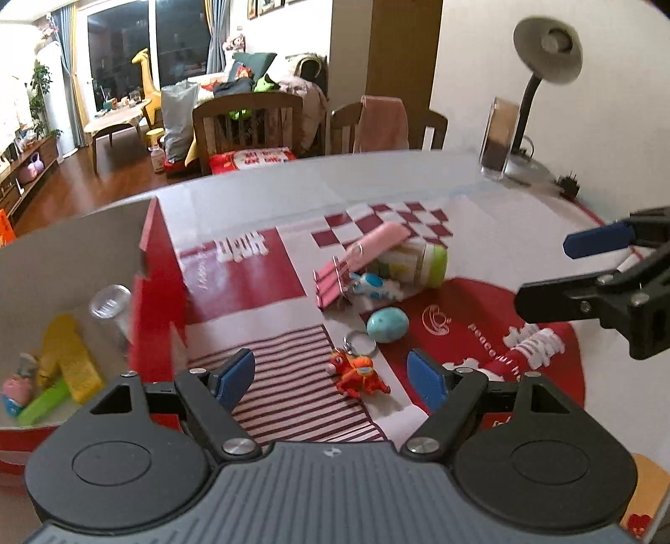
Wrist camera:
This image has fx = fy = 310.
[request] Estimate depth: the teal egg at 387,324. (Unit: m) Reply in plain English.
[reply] From where the picture was taken, the teal egg at 387,324 is about 0.267 m away.
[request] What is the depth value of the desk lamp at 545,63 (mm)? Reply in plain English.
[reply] In camera coordinates, the desk lamp at 545,63 has a depth of 376 mm.
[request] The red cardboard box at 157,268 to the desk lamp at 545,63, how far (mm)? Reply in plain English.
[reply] The direct distance between the red cardboard box at 157,268 and the desk lamp at 545,63 works out to 683 mm.
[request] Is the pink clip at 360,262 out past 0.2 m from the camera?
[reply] yes
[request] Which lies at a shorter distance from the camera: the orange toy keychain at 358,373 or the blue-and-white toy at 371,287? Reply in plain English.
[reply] The orange toy keychain at 358,373 and the blue-and-white toy at 371,287 differ in depth, and the closer of them is the orange toy keychain.
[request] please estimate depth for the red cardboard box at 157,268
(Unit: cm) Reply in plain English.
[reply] Relative to the camera, the red cardboard box at 157,268 sits at a depth of 21.6 cm.
